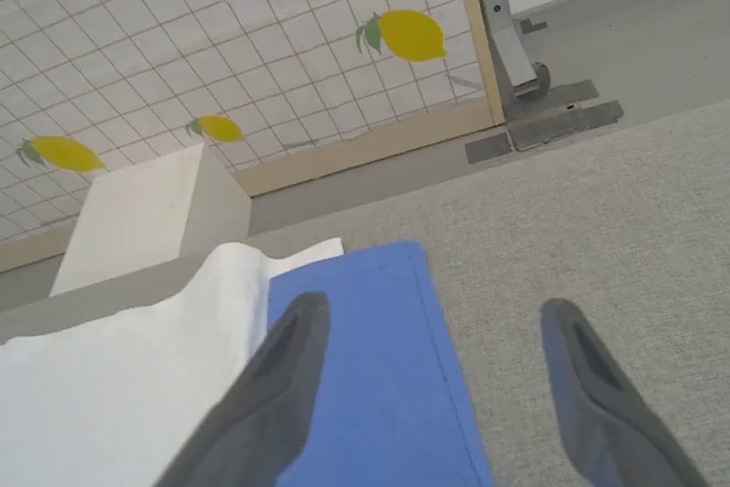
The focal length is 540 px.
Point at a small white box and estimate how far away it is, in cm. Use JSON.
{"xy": [166, 206], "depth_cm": 80.7}
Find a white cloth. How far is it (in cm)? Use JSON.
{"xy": [74, 406], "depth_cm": 32.7}
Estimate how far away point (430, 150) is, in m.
0.90
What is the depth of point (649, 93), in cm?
81.2
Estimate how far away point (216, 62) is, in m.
0.77
